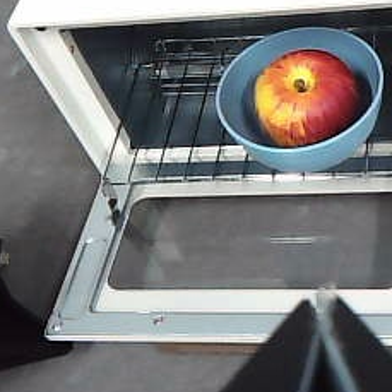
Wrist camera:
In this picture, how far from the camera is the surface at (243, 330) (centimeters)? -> 54.6
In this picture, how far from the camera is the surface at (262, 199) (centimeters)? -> 66.1
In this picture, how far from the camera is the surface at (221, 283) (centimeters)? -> 62.1
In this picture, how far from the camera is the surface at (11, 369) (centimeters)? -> 62.7
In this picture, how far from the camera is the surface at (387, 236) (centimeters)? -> 60.2
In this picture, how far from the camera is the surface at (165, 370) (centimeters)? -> 58.9
